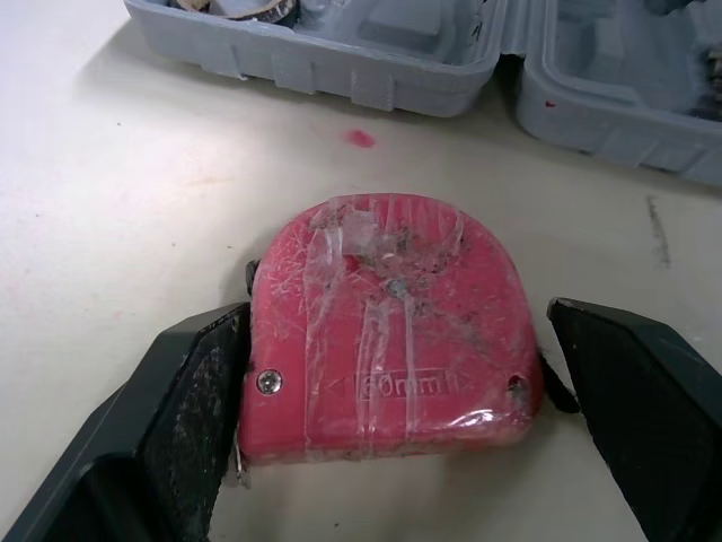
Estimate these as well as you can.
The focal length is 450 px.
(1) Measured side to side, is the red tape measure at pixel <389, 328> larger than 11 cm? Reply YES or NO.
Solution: NO
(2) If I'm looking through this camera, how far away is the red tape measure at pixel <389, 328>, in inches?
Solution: 3.4 in
